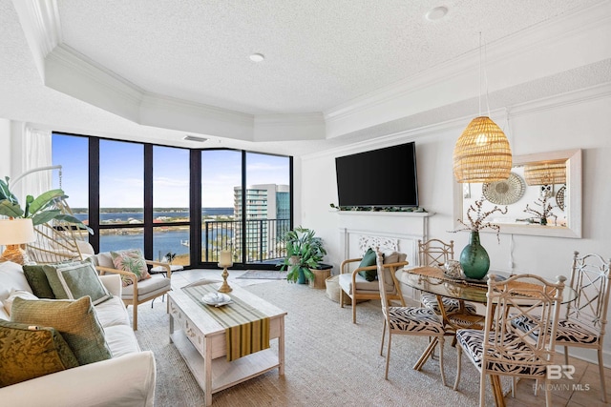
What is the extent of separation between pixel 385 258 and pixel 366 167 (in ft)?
5.01

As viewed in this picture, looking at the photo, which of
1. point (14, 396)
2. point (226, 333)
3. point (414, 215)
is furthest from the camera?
point (414, 215)

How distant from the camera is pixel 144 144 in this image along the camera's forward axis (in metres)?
5.26

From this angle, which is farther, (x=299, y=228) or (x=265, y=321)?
(x=299, y=228)

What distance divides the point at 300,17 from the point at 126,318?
2.76 m

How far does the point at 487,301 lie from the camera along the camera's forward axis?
1737mm

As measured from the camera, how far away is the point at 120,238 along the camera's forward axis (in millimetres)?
5031

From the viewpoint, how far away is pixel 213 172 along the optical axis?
5.86m

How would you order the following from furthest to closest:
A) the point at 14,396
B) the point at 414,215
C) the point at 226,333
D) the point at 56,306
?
the point at 414,215 → the point at 226,333 → the point at 56,306 → the point at 14,396

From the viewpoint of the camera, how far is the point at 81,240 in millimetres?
3916

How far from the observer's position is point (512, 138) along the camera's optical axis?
308 cm

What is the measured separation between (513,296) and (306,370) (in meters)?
1.62

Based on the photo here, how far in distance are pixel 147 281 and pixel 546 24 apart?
179 inches

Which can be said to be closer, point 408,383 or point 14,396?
point 14,396

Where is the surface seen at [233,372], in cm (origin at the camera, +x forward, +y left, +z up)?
(225, 55, -130)

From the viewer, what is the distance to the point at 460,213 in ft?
11.6

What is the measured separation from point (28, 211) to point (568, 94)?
18.5 feet

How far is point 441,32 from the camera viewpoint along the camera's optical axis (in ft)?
7.88

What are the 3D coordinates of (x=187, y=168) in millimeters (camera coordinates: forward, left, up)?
(5754, 2316, 694)

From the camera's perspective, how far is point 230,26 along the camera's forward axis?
233 centimetres

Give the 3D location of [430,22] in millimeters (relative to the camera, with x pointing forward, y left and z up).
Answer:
(2268, -965, 1404)

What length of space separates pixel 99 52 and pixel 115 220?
314 centimetres
